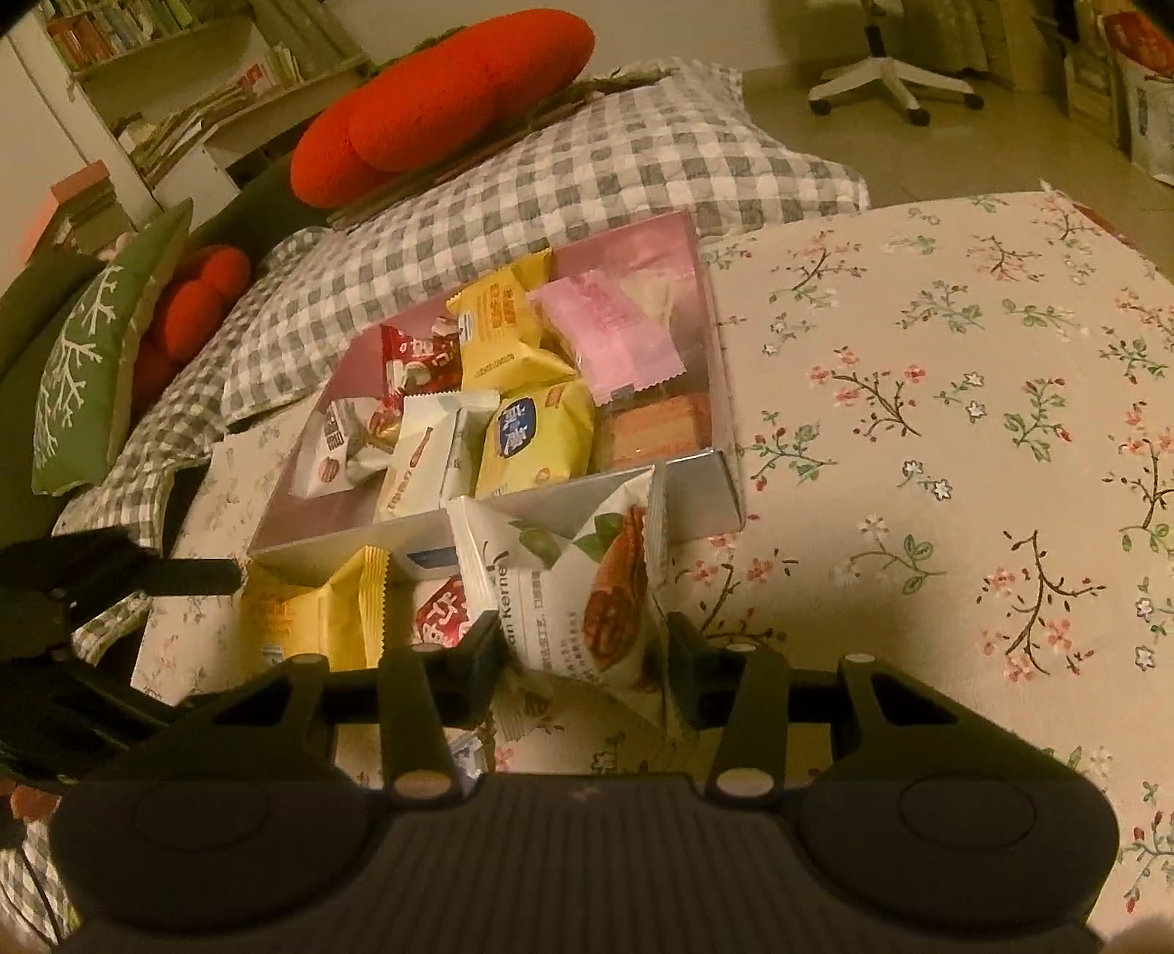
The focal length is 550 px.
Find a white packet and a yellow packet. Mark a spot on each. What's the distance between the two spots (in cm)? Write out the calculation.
White packet: pixel (340, 452), depth ~ 28.4 cm
Yellow packet: pixel (540, 432), depth ~ 22.8 cm
Offset in the image plane ~ 11.8 cm
Depth offset = 28.4 - 22.8 = 5.6 cm
Distance = sqrt(offset in the image plane**2 + depth offset**2) = sqrt(11.8**2 + 5.6**2) = 13.1 cm
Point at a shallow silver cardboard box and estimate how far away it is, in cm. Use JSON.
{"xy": [654, 243], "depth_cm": 30.1}
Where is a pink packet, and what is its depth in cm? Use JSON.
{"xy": [621, 349], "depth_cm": 21.4}
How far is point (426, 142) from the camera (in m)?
0.41
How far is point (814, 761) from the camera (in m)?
0.13
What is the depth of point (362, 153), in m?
0.41
